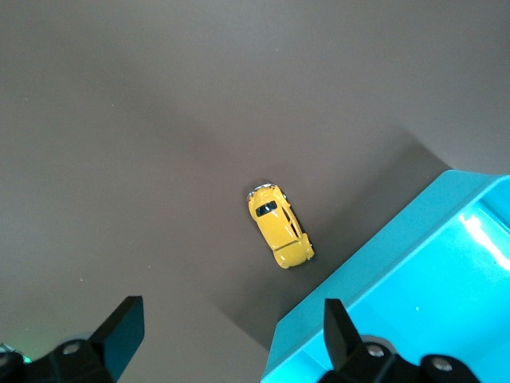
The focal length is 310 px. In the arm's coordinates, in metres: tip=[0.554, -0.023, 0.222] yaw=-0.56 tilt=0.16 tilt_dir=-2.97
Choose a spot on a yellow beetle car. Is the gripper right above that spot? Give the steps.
Yellow beetle car: pixel (279, 227)
Where the gripper would land: (266, 206)
Error right in the image ≈ 0.015 m
Error up in the image ≈ -0.024 m
Image right, in the arm's axes = (cos(yaw), sin(yaw)) = (cos(-0.56), sin(-0.56)) = (0.847, -0.531)
Image up, in the arm's axes = (-sin(yaw), cos(yaw)) = (0.531, 0.847)
Move = error right · image right + error up · image up = 0.015 · (0.847, -0.531) + (-0.024) · (0.531, 0.847) = (0.000, -0.028) m
Goal = tip + move = (0.554, -0.023) + (0.000, -0.028) = (0.554, -0.051) m
Length of the move = √(0.000² + (-0.028)²) = 0.028 m
Lined up (within 0.02 m)? 0.028 ≥ 0.02, so no
